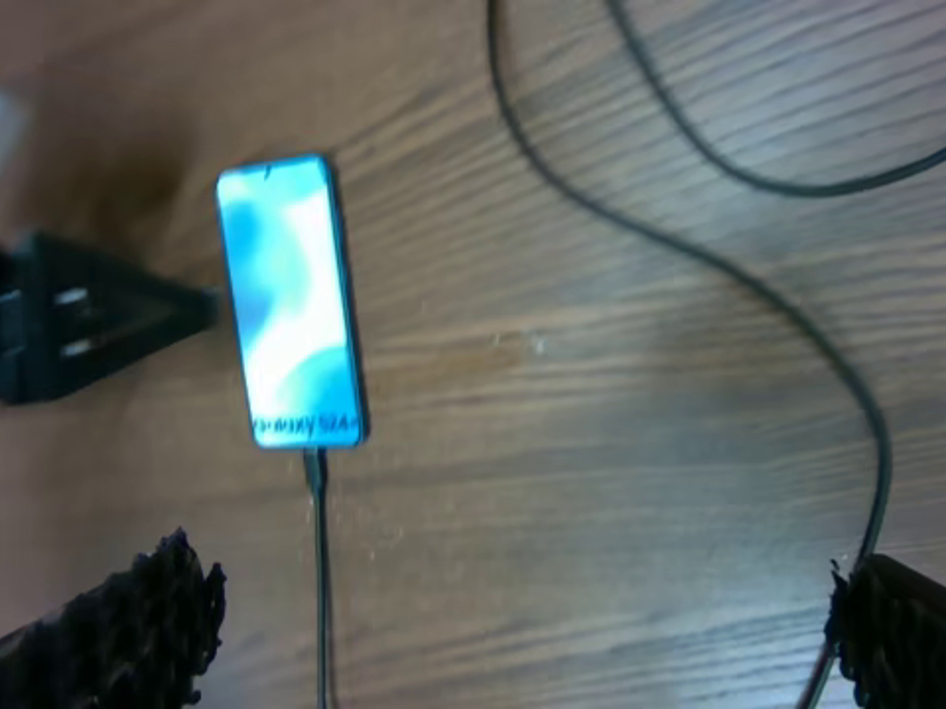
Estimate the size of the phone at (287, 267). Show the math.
Actual span ≈ 15.6 cm
Edges: (272, 162), (314, 445)
Span in the image = √((314 − 272)² + (445 − 162)²) = 286 px
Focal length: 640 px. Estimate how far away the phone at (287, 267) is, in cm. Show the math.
Distance from the camera = focal length × actual span / span in the image = 640 × 15.6 / 286 = 34.9 cm
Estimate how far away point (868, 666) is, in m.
0.092
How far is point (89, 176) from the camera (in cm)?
38.7
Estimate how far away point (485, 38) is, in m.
0.307
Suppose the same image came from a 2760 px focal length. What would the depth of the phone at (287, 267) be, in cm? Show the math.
Distance from the camera = focal length × actual span / span in the image = 2760 × 15.6 / 286 = 150.5 cm
